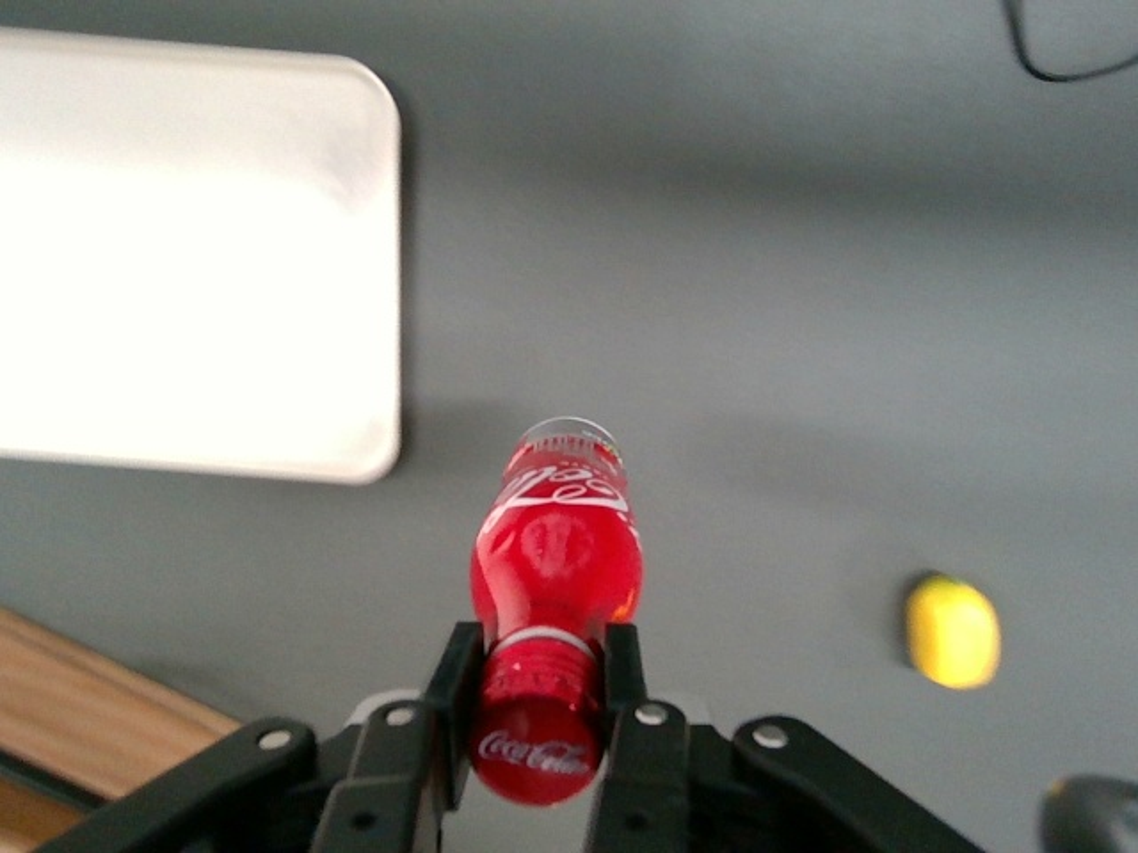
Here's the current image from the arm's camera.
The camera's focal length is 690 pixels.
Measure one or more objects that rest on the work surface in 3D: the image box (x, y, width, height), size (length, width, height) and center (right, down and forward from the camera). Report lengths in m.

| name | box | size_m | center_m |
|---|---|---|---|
| yellow lemon | [905, 574, 96, 116] | [0.074, 0.051, 0.042] | [0.268, 0.140, 0.478] |

